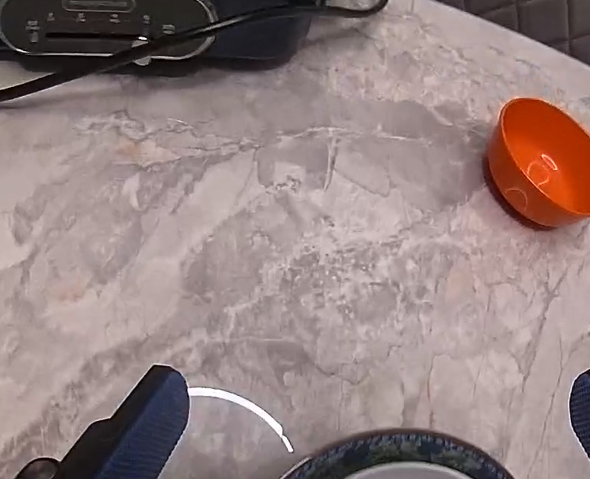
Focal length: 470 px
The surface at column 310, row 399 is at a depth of 9 in.
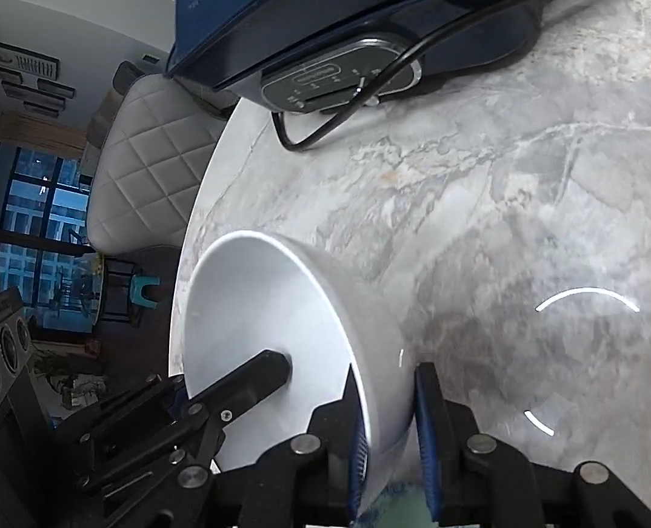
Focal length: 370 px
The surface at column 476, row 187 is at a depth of 9 in.
